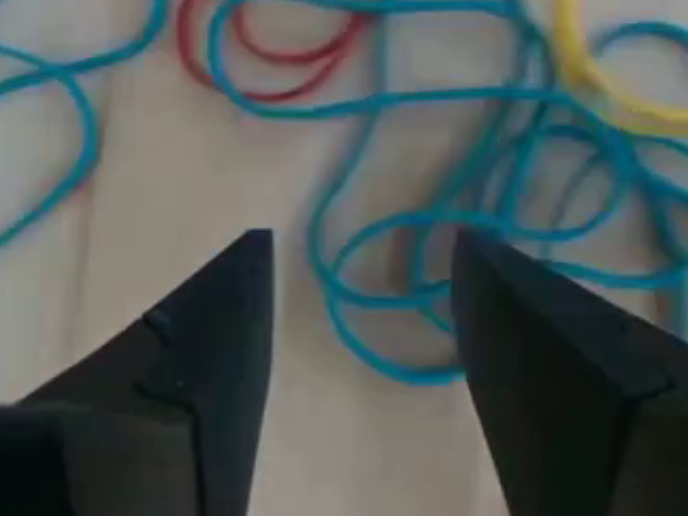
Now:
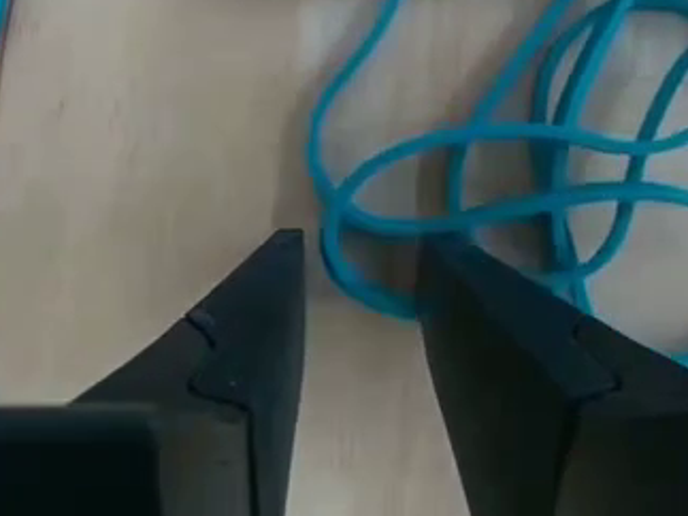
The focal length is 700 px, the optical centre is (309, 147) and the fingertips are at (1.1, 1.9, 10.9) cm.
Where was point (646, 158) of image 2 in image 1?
[556, 245]
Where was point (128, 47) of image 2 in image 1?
[180, 170]
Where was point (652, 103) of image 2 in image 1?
[558, 205]
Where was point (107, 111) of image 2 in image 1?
[165, 214]
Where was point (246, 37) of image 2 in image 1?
[263, 161]
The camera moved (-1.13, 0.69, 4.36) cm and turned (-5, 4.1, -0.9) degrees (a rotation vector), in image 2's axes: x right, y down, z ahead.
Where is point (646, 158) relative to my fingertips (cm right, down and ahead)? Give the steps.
In image 1: (556, 245)
Lens distortion: small
With the camera's turn undone = (556, 245) rotated by (5, -4.1, 0.9) degrees = (498, 185)
Shift in x = 498 - 646 = -148 px
Pixels from centre = 498 - 309 = 189 px
Depth = (focal length * move right - pixels from centre * move ahead) / shift = (700 * (-1.13) - 189 * 4.36) / (-148) = (-791 - 824.04) / (-148) = -1615.04 / (-148) = 10.9 cm
Right of the camera = (x - centre x) * depth / focal length = (646 - 309) * 10.9 / 700 = 5.2 cm
Down from the camera = (y - centre y) * depth / focal length = (158 - 147) * 10.9 / 700 = 0.2 cm
From the fingertips = (right, down, depth) - fingertips = (5.2, 0.2, 10.9) - (1.1, 1.9, 10.9) = (4.1, -1.7, 0.0) cm
Would closing now pinch that exact spot? maybe
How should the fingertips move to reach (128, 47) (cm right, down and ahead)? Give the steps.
In image 1: (180, 170)
Lens distortion: small
With the camera's turn undone = (180, 170) rotated by (5, -4.1, 0.9) degrees = (127, 106)
Shift in y = 106 - 47 = 59 px
Pixels from centre = 106 - 147 = -41 px
Depth = (focal length * move down - pixels from centre * move ahead) / shift = (700 * 0.69 - (-41) * 4.36) / 59 = (483 - (-178.76)) / 59 = 661.76 / 59 = 11.2 cm
Right of the camera = (x - centre x) * depth / focal length = (128 - 309) * 11.2 / 700 = -2.9 cm
Down from the camera = (y - centre y) * depth / focal length = (47 - 147) * 11.2 / 700 = -1.6 cm
From the fingertips = (right, down, depth) - fingertips = (-2.9, -1.6, 11.2) - (1.1, 1.9, 10.9) = (-4.0, -3.5, 0.3) cm
Would closing now pinch that exact spot? no
